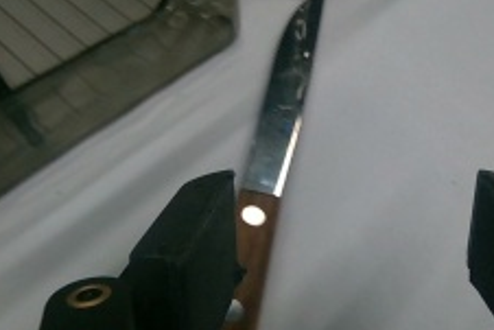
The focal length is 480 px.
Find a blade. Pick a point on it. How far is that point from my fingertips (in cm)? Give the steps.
Where the fingertips would meet: at (352, 206), depth: about 11.4 cm
Blade: at (283, 110), depth: about 16.9 cm
Forward = object depth - fingertip depth = 16.9 - 11.4 = 5.5 cm
Right of the fingertips: about -2.0 cm
Down from the fingertips: about -3.0 cm
Total distance = sqrt(forward^2 + right^2 + down^2) = sqrt(5.5^2 + (-2.0)^2 + (-3.0)^2) = 6.6 cm
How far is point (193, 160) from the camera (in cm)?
15.8
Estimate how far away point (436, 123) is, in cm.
17.7
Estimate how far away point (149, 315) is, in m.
0.067
